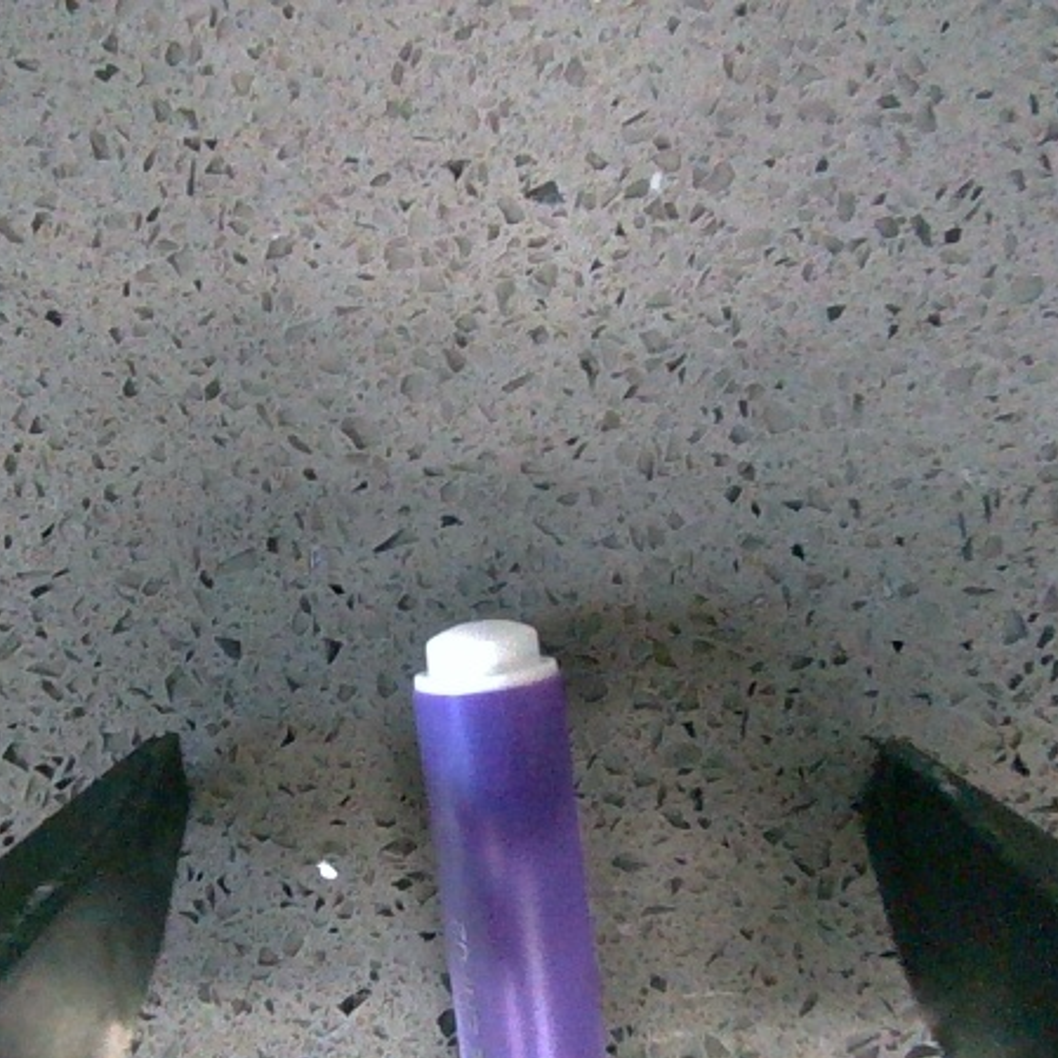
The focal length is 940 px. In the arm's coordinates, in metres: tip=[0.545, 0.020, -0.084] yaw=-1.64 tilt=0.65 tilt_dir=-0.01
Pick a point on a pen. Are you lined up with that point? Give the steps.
Pen: at (507, 887)
Spot straight below the gripper: (512, 776)
Gap right in the picture ~ -0.001 m
Gap up in the picture ~ -0.010 m
Picture right, in the arm's axes = (cos(yaw), sin(yaw)) = (cos(-1.64), sin(-1.64)) = (-0.069, -0.998)
Picture up, in the arm's axes = (-sin(yaw), cos(yaw)) = (0.998, -0.069)
Move = gap right * picture right + gap up * picture up = -0.001 * (-0.069, -0.998) + (-0.010) * (0.998, -0.069) = (-0.010, 0.002) m
Target = tip + move = (0.545, 0.020) + (-0.010, 0.002) = (0.535, 0.022) m
Distance to move = sqrt((-0.010)**2 + 0.002**2) = 0.010 m
Lined up (within 0.02 m)? 0.010 < 0.02, so yes
